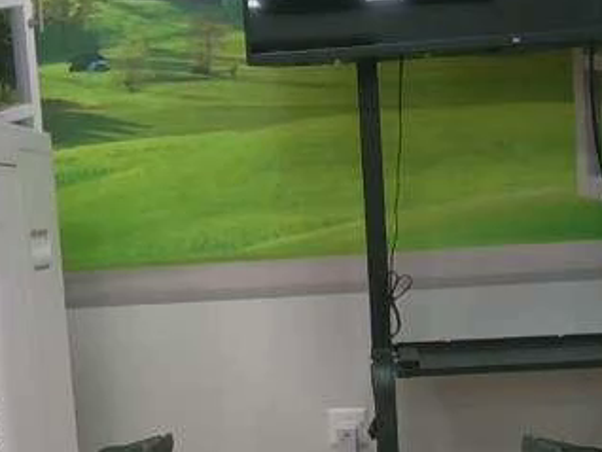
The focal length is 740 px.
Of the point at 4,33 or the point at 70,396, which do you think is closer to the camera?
the point at 70,396

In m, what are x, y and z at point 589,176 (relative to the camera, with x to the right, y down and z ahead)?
(0.609, -0.103, 1.564)

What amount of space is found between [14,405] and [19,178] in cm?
39.1

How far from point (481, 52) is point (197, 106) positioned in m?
0.63

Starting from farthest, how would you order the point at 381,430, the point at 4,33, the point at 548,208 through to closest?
1. the point at 4,33
2. the point at 548,208
3. the point at 381,430

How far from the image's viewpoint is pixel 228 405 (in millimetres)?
1678

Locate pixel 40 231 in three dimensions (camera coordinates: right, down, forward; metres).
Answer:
(-0.481, 0.012, 1.378)

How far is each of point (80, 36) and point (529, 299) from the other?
3.763ft

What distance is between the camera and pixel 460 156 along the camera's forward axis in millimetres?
1595

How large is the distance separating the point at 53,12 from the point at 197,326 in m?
0.77

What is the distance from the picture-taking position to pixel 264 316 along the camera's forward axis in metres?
1.66

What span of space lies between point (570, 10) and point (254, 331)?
0.91 m

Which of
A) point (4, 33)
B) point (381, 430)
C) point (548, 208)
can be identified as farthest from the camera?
point (4, 33)

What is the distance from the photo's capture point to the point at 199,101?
1.66 meters

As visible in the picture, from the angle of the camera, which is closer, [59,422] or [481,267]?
[59,422]

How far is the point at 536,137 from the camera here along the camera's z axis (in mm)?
1574

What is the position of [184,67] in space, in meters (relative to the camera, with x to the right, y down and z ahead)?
(-0.256, -0.348, 1.664)

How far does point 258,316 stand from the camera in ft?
5.45

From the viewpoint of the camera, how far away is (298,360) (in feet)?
5.43

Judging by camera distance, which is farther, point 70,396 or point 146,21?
point 146,21

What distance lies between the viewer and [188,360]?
1686 millimetres

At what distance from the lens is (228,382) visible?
1.68 m

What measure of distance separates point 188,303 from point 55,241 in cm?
35.4
